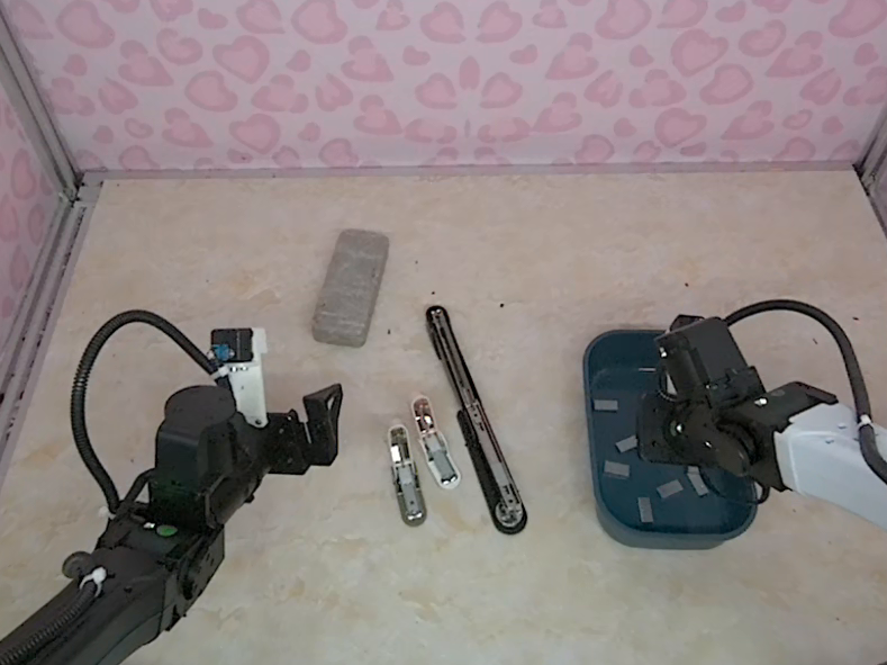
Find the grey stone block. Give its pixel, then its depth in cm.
(345, 304), 105.0 cm
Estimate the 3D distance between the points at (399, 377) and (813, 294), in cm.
55.3
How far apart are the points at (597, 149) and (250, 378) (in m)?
0.687
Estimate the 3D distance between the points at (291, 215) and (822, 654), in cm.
81.5
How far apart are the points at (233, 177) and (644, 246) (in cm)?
60.1
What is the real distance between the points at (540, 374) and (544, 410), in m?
0.047
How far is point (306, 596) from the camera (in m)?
0.853
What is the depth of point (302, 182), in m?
1.232
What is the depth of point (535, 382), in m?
1.017
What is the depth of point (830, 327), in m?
0.732
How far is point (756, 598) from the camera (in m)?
0.852
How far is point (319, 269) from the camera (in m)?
1.123
